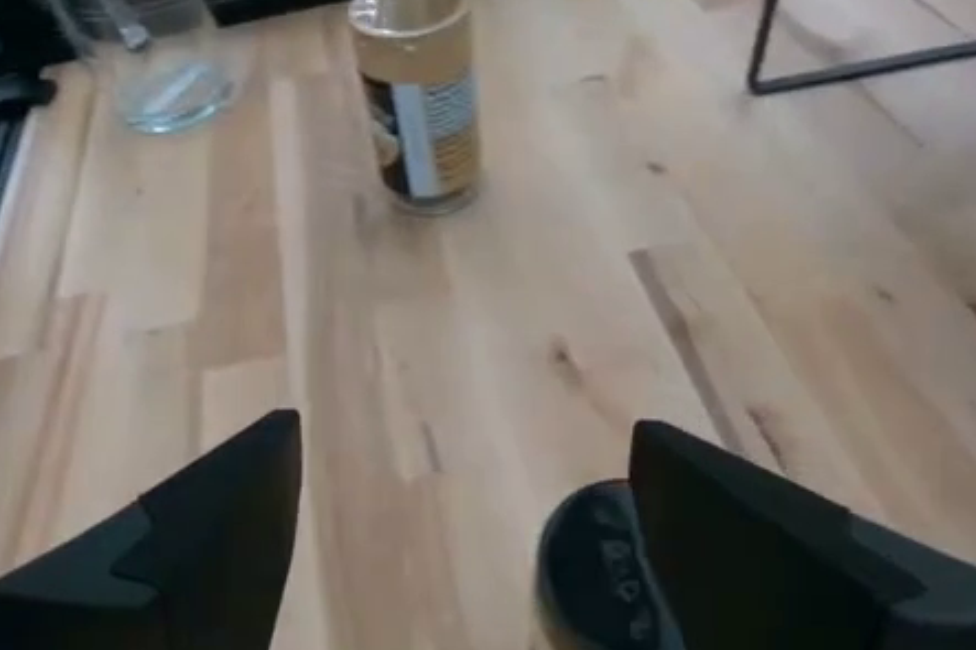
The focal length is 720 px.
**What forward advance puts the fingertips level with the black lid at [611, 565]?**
about 0.039 m

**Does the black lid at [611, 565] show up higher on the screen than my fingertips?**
no

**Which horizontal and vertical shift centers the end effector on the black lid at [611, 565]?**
0.037 m right, 0.054 m down

